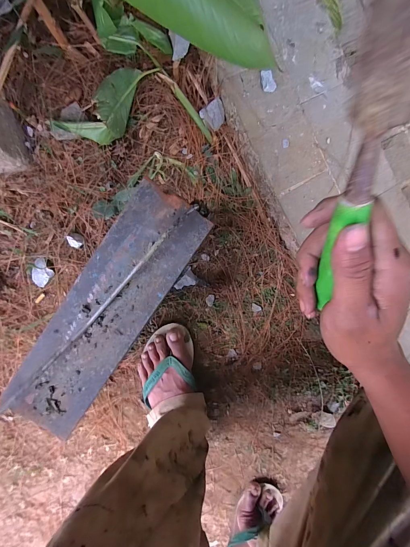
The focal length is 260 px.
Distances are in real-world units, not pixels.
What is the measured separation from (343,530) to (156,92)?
70.6cm

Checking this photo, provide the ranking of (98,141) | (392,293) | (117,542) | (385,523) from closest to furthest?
(392,293), (117,542), (385,523), (98,141)

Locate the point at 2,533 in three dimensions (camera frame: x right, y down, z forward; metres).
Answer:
(-0.437, 0.561, 0.571)

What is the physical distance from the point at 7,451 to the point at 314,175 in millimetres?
794

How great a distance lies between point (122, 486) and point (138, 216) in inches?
11.96

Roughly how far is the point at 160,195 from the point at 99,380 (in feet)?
0.799

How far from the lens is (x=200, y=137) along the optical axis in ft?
1.581

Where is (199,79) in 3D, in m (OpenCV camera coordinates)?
(-0.009, -0.332, 0.452)

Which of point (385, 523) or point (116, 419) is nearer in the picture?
point (385, 523)

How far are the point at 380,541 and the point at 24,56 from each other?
847 millimetres

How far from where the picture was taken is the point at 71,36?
1.436 feet

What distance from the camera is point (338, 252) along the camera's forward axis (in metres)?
0.171

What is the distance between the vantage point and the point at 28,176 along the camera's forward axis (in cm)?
47.4

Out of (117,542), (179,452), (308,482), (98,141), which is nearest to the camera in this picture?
(117,542)

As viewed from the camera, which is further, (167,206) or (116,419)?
(116,419)

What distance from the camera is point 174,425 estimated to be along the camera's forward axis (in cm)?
41.0

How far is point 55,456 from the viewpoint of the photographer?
1.806 feet

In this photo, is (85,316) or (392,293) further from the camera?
(85,316)

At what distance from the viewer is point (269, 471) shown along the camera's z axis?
588mm

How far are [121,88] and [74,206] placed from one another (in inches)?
8.46

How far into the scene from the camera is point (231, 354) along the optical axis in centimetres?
55.1

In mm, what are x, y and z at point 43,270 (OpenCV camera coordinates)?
(-302, -6, 494)

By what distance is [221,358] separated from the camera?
1.803 ft
